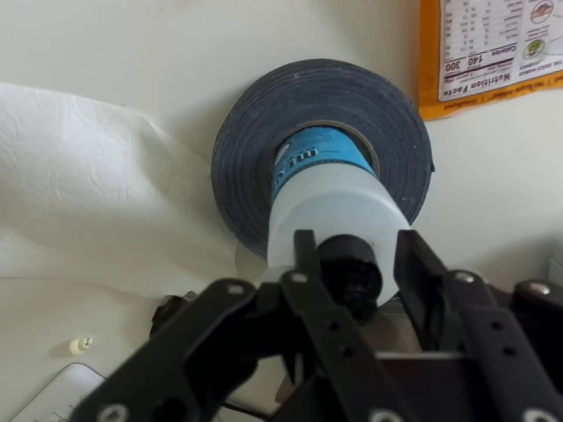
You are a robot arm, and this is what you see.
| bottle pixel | (x=334, y=198) |
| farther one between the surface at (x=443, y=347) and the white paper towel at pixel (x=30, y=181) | The white paper towel at pixel (x=30, y=181). |
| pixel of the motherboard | Not found. |
